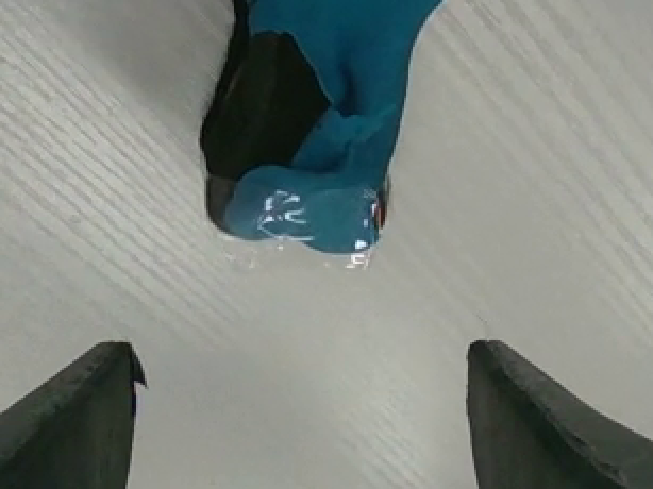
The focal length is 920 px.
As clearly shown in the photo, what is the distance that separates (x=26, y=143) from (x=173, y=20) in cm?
3.9

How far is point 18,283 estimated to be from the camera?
0.199 m

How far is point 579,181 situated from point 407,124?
43mm

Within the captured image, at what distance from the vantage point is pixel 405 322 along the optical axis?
0.723 ft

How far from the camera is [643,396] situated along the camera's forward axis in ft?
0.811

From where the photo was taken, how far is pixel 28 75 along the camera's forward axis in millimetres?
173

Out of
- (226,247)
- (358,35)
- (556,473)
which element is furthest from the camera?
(226,247)

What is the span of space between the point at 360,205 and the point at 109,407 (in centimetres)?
6.1

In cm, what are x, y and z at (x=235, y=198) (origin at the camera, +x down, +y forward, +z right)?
(-0.8, 17.0, -1.7)

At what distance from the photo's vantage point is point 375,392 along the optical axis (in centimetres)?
23.3

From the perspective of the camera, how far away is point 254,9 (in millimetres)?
150

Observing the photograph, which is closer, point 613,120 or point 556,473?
point 556,473

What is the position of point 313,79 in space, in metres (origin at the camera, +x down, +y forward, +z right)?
(-0.028, 0.155, -0.002)

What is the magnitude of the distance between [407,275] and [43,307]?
0.082m

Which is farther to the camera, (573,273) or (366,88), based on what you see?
(573,273)

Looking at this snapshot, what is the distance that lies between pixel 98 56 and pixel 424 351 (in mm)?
106

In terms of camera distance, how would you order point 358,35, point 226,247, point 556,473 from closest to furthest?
1. point 556,473
2. point 358,35
3. point 226,247

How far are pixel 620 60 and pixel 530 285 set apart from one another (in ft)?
0.189

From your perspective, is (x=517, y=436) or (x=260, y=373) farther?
(x=260, y=373)

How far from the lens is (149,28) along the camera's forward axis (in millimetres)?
171

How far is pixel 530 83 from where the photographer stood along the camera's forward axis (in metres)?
0.189

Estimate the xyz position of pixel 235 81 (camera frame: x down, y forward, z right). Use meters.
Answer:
(-0.029, 0.164, -0.016)

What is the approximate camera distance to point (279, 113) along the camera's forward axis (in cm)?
15.9
